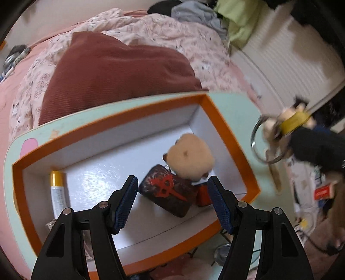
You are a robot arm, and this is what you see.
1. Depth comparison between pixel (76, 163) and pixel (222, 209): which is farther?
pixel (76, 163)
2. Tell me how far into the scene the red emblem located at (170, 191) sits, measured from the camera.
about 13.4 cm
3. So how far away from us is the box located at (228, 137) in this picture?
about 13.6 cm
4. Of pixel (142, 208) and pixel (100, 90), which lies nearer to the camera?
pixel (142, 208)
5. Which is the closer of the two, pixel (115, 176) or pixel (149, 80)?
pixel (115, 176)
